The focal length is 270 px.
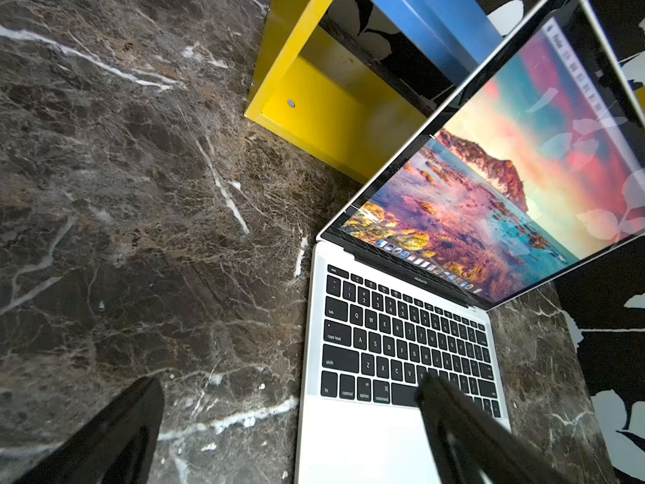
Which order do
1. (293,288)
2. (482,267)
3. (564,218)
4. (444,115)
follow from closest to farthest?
1. (444,115)
2. (293,288)
3. (564,218)
4. (482,267)

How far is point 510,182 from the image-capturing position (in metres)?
0.237

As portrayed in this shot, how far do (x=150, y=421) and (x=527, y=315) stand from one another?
609 mm

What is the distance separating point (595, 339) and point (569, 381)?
8.07 inches

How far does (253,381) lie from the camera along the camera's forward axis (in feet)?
0.612

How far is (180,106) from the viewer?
0.688 ft

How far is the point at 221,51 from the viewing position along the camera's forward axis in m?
0.255

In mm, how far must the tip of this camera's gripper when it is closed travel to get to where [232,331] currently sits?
105

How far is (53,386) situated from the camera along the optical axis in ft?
0.398

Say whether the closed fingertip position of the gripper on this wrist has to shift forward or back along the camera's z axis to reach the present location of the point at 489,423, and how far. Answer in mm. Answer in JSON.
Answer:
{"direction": "back", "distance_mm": 20}

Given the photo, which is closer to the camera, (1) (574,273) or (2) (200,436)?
(2) (200,436)

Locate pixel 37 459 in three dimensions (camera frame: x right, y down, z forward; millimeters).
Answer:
(-132, 94, 112)

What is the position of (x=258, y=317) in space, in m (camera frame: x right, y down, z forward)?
(-0.049, 0.053, 0.202)

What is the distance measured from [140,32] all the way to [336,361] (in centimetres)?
30.3

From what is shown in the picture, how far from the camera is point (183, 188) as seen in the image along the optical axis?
0.629 ft

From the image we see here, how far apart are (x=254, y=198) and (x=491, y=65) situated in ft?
0.589

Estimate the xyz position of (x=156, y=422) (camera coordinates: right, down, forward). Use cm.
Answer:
(-5.6, 5.7, 8.6)

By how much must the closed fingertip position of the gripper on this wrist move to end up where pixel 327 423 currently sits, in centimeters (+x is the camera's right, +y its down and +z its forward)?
(1.4, 7.7, 11.0)

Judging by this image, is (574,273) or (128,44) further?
(574,273)

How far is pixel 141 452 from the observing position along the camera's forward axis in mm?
77

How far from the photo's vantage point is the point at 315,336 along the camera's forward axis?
0.221 m

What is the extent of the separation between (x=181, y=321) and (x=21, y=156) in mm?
129

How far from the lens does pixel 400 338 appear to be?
0.283 m

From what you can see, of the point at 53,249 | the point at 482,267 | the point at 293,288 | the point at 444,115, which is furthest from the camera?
the point at 482,267

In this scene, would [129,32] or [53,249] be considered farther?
[129,32]

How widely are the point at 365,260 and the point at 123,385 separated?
0.217 metres

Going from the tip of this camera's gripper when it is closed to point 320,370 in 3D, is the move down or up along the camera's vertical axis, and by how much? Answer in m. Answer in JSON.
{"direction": "down", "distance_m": 0.045}
